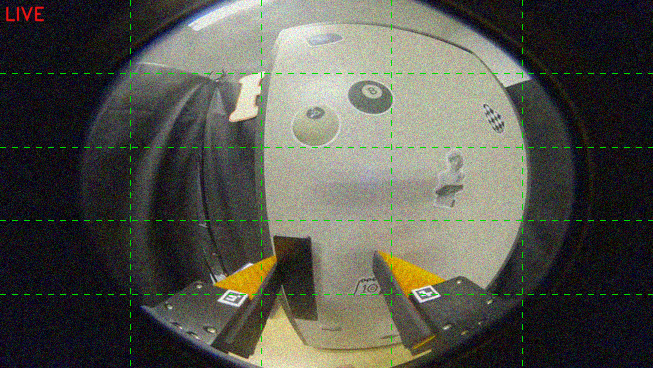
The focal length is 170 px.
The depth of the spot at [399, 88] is 4.8 in.
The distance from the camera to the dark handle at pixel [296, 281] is 4.8 in.
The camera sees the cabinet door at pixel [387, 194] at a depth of 5.2 in.
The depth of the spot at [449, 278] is 5.5 in.
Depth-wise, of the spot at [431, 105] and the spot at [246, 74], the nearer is the spot at [431, 105].
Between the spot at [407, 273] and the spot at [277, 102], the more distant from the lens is the spot at [277, 102].
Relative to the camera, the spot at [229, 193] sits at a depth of 21.0 in.
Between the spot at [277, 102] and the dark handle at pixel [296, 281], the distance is 7.1 in.
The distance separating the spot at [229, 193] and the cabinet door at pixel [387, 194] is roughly 22.7 in.
